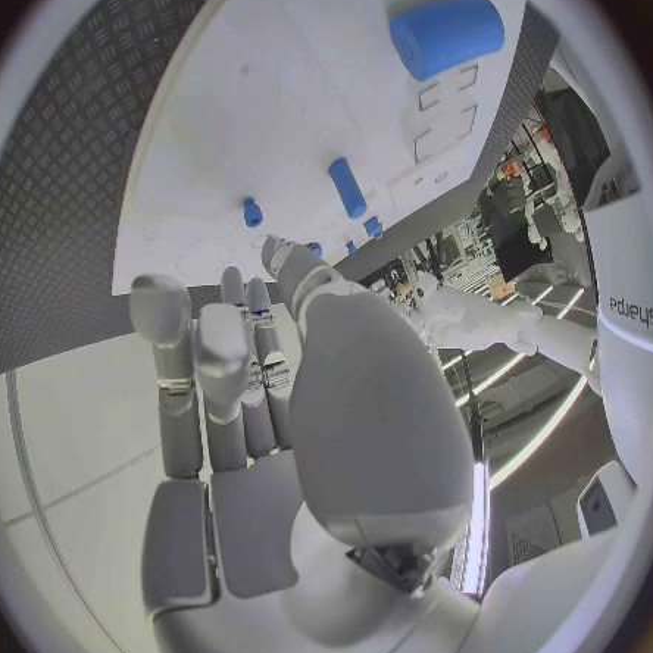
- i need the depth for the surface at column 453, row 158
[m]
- 0.194 m
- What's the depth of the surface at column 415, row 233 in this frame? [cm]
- 48.1 cm
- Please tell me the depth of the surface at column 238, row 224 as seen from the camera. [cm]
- 15.9 cm
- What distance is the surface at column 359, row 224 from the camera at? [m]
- 0.280 m
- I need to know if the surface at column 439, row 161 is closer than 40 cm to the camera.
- yes
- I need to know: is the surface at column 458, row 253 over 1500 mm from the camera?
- yes
